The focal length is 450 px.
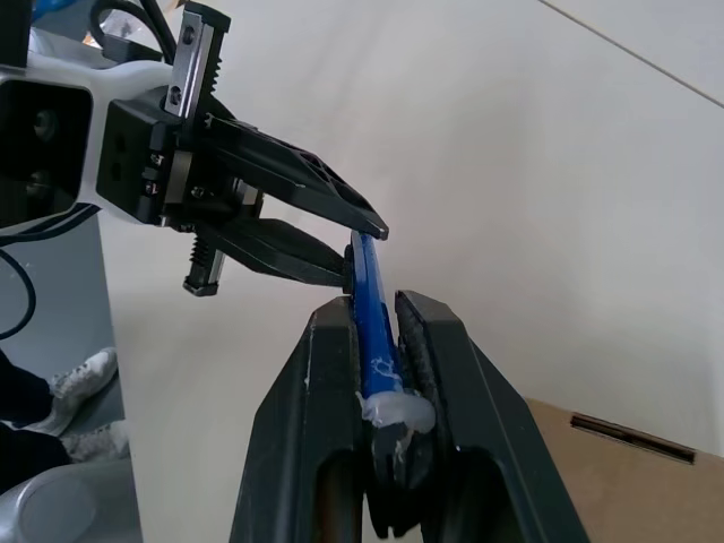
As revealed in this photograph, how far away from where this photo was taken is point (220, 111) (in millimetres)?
156

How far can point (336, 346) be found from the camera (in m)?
0.07

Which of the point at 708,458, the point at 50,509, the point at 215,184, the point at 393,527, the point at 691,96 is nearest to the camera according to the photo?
the point at 393,527

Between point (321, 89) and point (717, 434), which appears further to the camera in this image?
point (321, 89)

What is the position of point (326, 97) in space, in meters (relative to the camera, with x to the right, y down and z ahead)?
(-0.023, -0.138, 0.357)

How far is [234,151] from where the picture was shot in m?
0.15

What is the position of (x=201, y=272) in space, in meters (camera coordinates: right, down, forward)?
(-0.065, 0.001, 0.191)

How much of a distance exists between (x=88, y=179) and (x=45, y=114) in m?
0.03

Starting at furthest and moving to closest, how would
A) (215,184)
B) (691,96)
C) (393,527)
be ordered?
(691,96)
(215,184)
(393,527)

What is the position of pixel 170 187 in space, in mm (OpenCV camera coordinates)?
(-63, -29, 153)

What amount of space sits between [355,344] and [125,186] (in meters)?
0.12

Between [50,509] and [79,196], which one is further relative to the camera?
[50,509]

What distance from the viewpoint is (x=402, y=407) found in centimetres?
6.3

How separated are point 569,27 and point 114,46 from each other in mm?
294

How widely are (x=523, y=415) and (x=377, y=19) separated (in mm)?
408

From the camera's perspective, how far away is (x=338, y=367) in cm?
6.7

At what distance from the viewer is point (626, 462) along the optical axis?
13.3cm

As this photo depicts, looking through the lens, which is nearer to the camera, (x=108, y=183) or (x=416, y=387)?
(x=416, y=387)

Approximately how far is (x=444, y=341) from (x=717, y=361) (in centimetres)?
18.4

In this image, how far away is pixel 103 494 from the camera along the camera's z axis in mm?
402

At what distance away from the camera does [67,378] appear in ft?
3.51

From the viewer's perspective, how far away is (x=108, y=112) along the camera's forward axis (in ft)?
0.49
